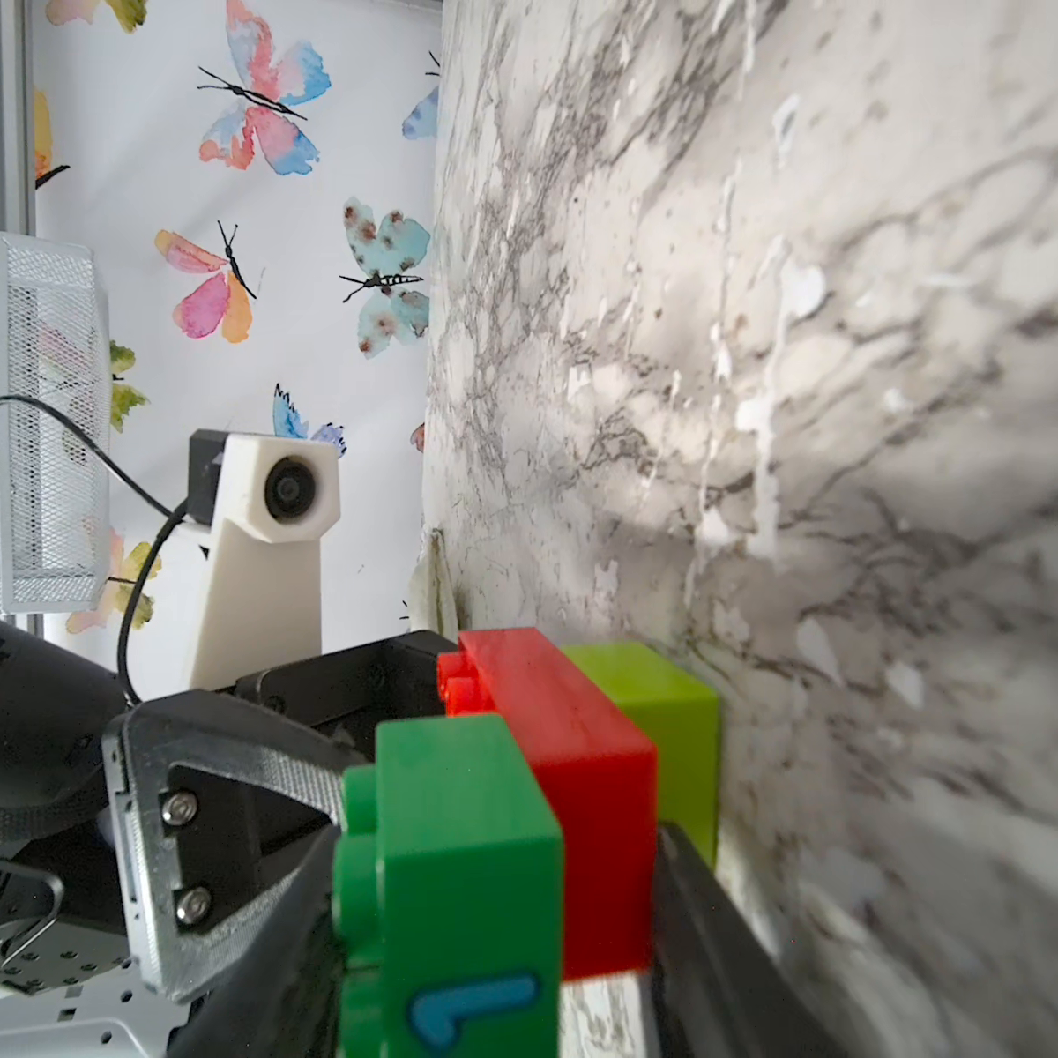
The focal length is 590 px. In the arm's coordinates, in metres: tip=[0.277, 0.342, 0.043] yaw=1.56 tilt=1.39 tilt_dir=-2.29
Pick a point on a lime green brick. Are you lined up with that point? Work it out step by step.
Lime green brick: at (668, 703)
Spot straight below the gripper: (711, 850)
Offset right in the picture ≈ 0.008 m (measured in the arm's xy plane; from this camera angle, the point appears left of the landing spot)
Offset up in the picture ≈ 0.023 m
Picture right, in the arm's axes = (cos(yaw), sin(yaw)) = (cos(1.56), sin(1.56)) = (0.011, 1.000)
Picture up, in the arm's axes = (-sin(yaw), cos(yaw)) = (-1.000, 0.011)
Move = offset right * picture right + offset up * picture up = 0.008 * (0.011, 1.000) + 0.023 * (-1.000, 0.011) = (-0.023, 0.008) m
Target = tip + move = (0.277, 0.342) + (-0.023, 0.008) = (0.254, 0.350) m
Length of the move = sqrt((-0.023)^2 + 0.008^2) = 0.024 m
Lined up (within 0.02 m)? 0.024 >= 0.02, so no
